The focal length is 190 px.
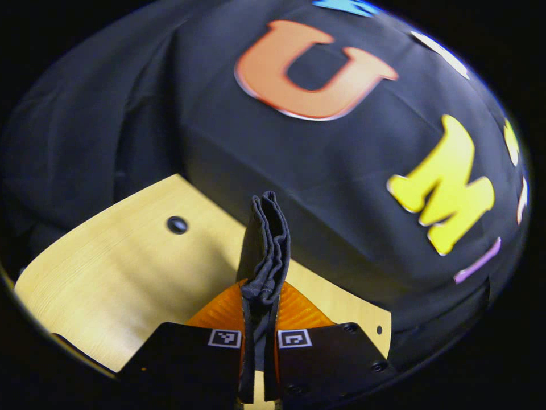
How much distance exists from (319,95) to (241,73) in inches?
6.47

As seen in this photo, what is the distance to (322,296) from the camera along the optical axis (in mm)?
481

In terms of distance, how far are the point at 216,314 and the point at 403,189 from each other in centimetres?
41.2

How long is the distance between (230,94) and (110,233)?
0.415m

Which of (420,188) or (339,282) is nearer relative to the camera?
(420,188)

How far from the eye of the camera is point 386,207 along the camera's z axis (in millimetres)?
352

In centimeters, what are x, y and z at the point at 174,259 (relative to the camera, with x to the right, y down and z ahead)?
(-20.8, 13.1, 32.9)

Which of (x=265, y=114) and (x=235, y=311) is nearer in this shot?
(x=235, y=311)

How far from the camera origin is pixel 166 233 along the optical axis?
36.0 centimetres

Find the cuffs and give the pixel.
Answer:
(263, 250)

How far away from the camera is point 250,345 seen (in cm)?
5.6

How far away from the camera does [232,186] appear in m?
0.417

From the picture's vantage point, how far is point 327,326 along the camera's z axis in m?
0.064

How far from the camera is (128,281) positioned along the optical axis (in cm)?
22.9

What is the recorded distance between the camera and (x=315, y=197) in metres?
0.380

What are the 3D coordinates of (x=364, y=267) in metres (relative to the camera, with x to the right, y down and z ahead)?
(0.271, 0.206, 0.460)

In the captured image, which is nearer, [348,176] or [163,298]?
[163,298]

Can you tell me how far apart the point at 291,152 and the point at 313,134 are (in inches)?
2.37
